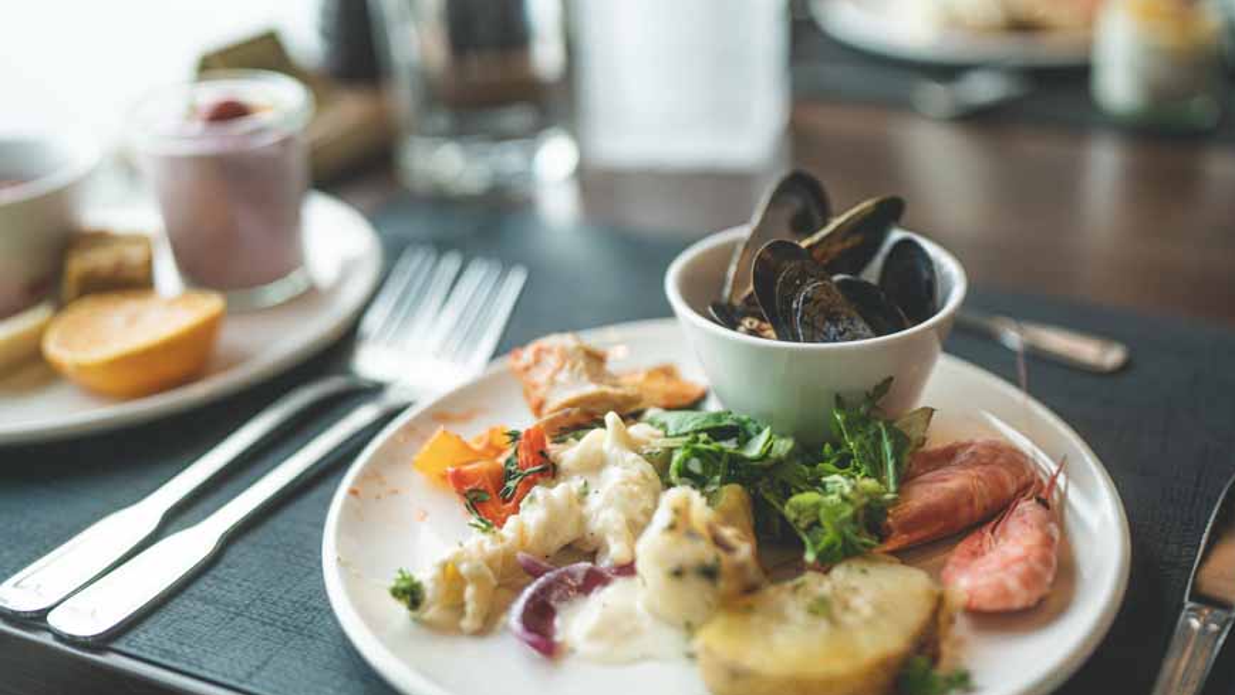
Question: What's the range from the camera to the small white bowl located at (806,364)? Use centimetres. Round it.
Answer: 62 centimetres

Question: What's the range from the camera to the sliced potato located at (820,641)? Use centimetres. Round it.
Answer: 53 centimetres

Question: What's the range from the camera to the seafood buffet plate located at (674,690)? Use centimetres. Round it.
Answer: 54 centimetres

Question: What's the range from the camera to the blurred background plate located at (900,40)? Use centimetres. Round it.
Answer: 122 centimetres

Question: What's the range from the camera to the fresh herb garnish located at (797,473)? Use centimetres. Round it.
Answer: 61 centimetres

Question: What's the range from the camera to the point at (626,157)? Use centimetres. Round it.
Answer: 108 centimetres

